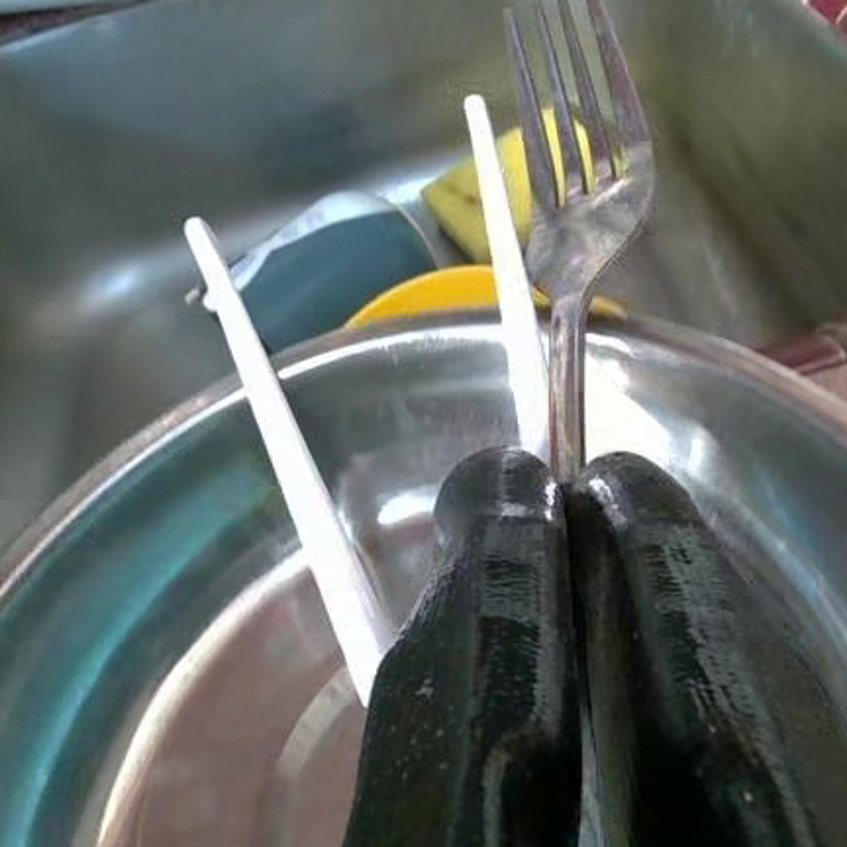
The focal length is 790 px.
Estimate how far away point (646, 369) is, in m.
0.133
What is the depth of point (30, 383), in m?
0.409
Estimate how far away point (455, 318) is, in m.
0.144
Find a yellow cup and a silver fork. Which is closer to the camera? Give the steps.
Yellow cup: at (455, 287), depth: about 34.4 cm
Silver fork: at (583, 228), depth: about 14.6 cm
Compare the depths: 14.6 < 34.4
Closer: silver fork
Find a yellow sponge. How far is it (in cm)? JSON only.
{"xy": [451, 197], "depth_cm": 42.8}
